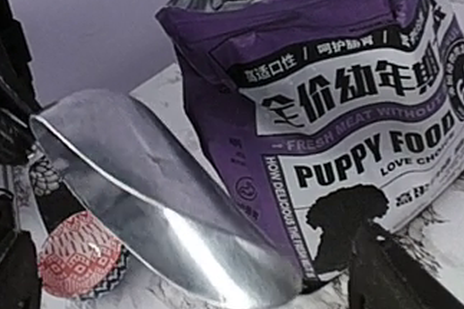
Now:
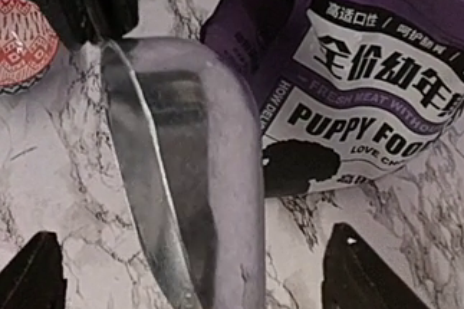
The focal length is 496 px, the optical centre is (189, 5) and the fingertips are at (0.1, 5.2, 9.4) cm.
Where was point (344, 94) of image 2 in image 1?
[319, 135]
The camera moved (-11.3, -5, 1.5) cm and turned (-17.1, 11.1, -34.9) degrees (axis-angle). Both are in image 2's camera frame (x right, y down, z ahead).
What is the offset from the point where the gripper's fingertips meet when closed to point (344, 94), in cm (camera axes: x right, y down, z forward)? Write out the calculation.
Same point in image 1: (319, 135)
Lens distortion: small
Corrected for the turn = (319, 135) rotated by (17.1, -11.1, 34.9) degrees = (173, 11)
Shift in x = 173 - 344 = -171 px
Pixels from centre = 173 - 189 = -16 px
Depth = (focal length * move right - pixels from centre * move ahead) / shift = (496 * (-11.3) - (-16) * 1.5) / (-171) = (-5604.8 - (-24)) / (-171) = -5580.8 / (-171) = 32.6 cm
Right of the camera: about 10.6 cm
Down from the camera: about 6.1 cm
Offset = (right, down, depth) - fingertips = (10.6, 6.1, 32.6) - (0.1, 5.2, 9.4) = (10.5, 0.9, 23.2) cm
Between the fingers? no
